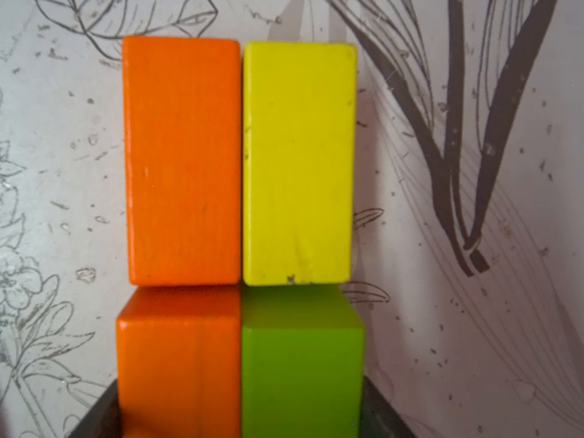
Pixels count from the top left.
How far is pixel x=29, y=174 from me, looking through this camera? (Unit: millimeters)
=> 99
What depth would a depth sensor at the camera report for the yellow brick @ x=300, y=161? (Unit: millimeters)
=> 89
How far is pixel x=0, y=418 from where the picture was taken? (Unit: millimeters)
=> 107
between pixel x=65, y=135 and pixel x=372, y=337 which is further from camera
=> pixel x=372, y=337
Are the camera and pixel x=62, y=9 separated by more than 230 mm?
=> No
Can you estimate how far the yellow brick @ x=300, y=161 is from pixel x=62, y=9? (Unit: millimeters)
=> 90
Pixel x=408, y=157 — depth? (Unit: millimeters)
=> 129
